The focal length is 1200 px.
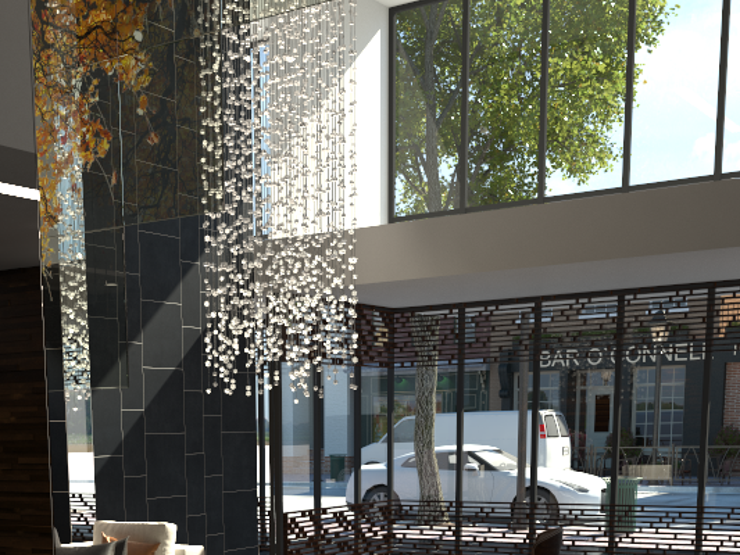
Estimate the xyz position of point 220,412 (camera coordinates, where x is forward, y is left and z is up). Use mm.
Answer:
(11221, 1370, -1194)

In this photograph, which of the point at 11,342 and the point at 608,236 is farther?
the point at 608,236

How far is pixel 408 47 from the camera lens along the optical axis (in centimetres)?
1432

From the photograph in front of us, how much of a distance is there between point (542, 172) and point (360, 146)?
1925mm

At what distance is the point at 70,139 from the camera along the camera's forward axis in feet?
15.2

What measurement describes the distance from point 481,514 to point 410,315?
92.8 inches

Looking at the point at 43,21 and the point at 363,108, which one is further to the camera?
the point at 363,108

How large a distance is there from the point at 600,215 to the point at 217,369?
3529mm

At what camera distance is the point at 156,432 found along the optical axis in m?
10.4

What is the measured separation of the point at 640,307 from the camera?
1270cm

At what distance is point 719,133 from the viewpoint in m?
12.5

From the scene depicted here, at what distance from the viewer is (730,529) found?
1191 cm

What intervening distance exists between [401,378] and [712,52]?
14.1 ft

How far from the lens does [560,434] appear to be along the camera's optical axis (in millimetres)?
12948

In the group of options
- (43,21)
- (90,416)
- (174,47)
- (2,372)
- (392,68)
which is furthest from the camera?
(392,68)

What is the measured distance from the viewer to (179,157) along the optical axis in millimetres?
4367

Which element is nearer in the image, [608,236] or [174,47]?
[174,47]

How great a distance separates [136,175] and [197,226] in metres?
6.75

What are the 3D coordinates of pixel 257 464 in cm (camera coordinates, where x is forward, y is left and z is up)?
(1168, 107, -174)

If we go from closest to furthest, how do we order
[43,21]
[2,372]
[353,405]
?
[2,372] → [43,21] → [353,405]

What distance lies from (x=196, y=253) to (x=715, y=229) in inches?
169

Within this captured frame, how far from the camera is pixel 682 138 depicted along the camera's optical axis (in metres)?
12.7

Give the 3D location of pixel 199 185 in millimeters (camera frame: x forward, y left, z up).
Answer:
(4317, 583, 304)
